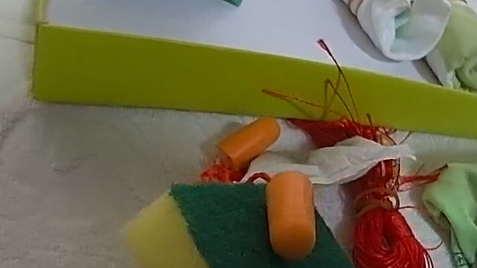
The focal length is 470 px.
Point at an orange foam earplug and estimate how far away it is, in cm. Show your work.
Pixel: (291, 192)
Opposite edges: (287, 171), (295, 260)
Span in pixels = √((295 - 287)² + (260 - 171)²) = 89 px
Physical span ≈ 2.2 cm
Depth = focal length × physical span / span in pixels = 470 × 2.2 / 89 = 11.6 cm
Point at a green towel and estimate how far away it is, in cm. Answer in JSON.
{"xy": [467, 59], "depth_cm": 24.8}
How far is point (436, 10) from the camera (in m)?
0.226
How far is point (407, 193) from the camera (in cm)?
20.4
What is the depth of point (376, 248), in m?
0.166
